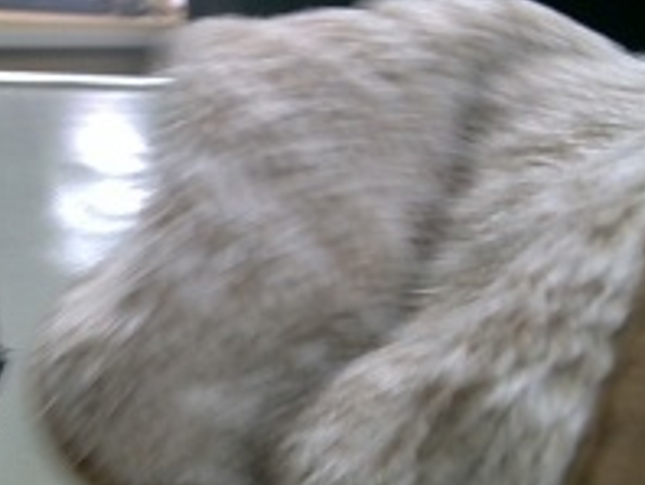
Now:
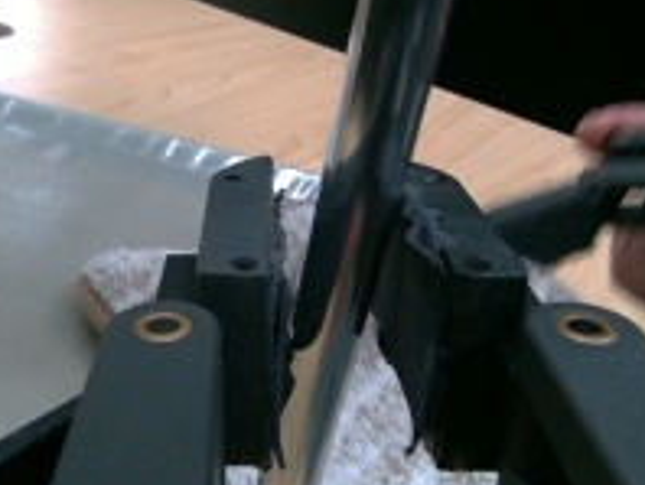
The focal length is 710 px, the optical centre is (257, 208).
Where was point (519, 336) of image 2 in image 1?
on the gripper
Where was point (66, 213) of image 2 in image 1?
out of view
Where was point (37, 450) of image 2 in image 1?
on the gripper
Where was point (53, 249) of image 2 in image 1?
out of view
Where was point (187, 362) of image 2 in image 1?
on the gripper
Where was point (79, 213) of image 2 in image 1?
out of view
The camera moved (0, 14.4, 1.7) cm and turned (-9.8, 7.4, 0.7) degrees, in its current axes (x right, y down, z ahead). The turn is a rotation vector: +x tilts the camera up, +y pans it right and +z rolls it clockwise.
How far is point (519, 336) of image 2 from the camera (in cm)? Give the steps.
Match in image 1: it moves with the camera, so can't triangulate
Depth ≈ 7.6 cm
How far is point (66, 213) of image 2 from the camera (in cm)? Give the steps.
Match in image 1: out of view, so can't triangulate
Depth ≈ 32.4 cm
